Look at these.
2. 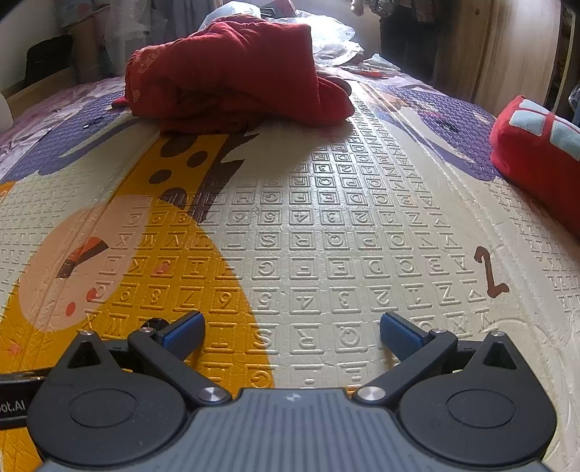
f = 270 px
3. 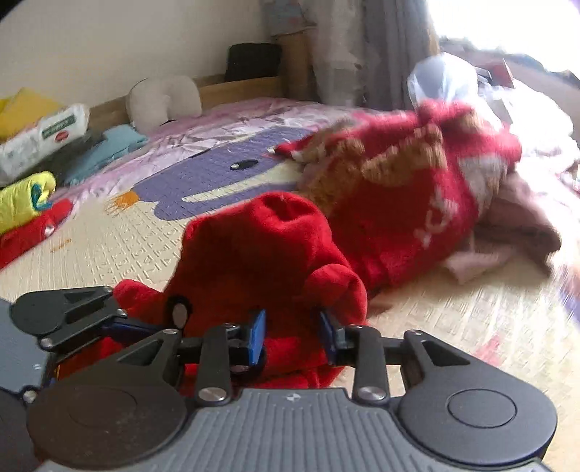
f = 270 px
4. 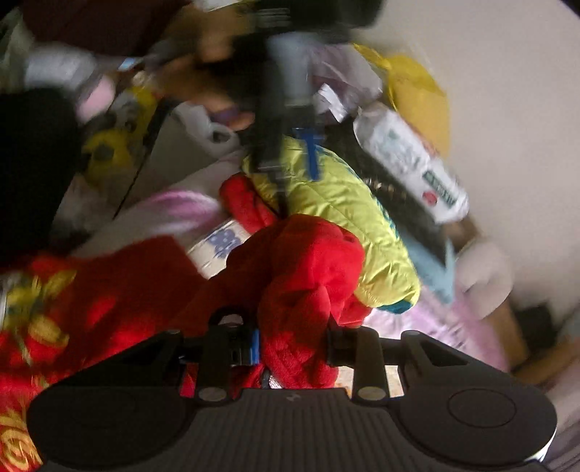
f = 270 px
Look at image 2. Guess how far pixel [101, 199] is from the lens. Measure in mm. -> The depth is 228 mm.
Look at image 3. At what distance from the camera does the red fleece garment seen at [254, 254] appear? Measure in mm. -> About 137 mm from the camera.
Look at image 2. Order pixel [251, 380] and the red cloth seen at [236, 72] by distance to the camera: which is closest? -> Looks like pixel [251, 380].
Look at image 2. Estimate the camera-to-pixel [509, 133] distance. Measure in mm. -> Maybe 276 mm.
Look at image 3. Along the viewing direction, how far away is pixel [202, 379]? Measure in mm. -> Its depth is about 61 mm.
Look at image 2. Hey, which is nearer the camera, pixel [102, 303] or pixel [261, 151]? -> Looks like pixel [102, 303].
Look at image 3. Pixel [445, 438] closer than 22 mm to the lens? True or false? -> False.
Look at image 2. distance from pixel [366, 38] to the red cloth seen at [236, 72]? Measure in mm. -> Approximately 1826 mm.
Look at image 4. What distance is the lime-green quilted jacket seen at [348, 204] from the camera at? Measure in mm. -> 327 mm or so.
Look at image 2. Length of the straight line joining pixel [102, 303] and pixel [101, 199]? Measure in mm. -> Close to 137 mm.
